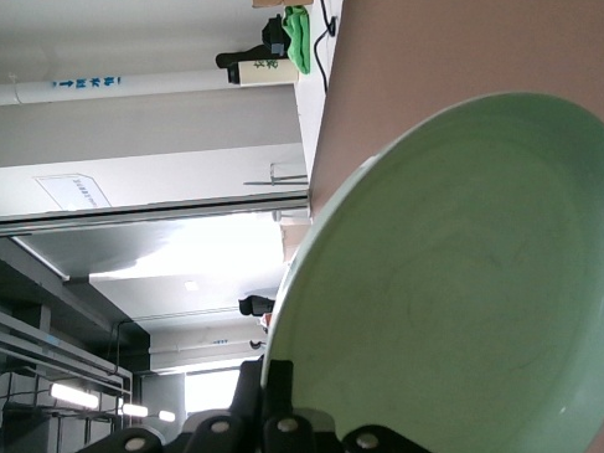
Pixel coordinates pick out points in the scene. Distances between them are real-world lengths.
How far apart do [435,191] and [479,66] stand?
210mm

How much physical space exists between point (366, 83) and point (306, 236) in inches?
20.51

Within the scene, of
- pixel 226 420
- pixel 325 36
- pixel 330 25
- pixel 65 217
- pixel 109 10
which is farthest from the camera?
pixel 109 10

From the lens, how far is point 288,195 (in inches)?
50.80

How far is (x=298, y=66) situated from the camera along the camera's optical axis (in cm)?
116.0

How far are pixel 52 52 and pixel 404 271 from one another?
10.232ft

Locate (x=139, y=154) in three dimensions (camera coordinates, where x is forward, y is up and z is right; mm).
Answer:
(2662, 404, -910)

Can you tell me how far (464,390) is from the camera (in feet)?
0.679

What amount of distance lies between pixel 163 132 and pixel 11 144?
2.757ft

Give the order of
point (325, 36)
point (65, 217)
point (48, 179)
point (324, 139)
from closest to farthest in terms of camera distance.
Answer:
point (325, 36), point (324, 139), point (65, 217), point (48, 179)

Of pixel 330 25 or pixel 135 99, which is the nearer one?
pixel 330 25

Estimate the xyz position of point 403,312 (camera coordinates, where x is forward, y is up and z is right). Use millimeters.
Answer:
(187, -33, 39)

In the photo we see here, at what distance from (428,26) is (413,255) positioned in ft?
1.009

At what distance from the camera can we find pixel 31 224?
1238 mm

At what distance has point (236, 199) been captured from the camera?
126.1 centimetres

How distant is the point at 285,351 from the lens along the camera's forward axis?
6.38 inches

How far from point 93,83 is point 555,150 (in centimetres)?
293.9

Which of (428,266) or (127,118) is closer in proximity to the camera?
(428,266)

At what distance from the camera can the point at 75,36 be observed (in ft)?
8.709

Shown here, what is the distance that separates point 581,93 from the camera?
0.787 ft

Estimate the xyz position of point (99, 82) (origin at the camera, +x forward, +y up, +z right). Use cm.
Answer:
(269.4, 82.5, -115.9)

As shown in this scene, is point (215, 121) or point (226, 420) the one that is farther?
point (215, 121)

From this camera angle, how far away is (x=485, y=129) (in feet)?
0.525
